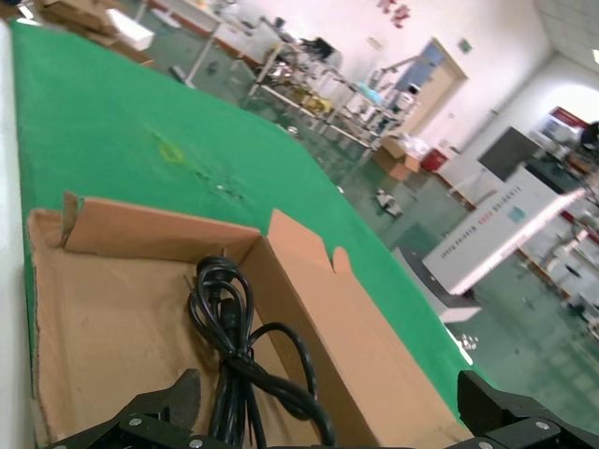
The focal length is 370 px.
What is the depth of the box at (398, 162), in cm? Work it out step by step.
Actual size: about 62.1 cm
Endpoints: (381, 144), (409, 174)
Size in pixels = sqrt((409 - 381)^2 + (174 - 144)^2) = 41 px
Depth = focal length * actual size / size in pixels = 370 * 62.1 / 41 = 560.4 cm
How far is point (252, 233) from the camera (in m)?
0.38
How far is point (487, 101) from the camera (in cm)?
659.5
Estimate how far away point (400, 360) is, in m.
0.46
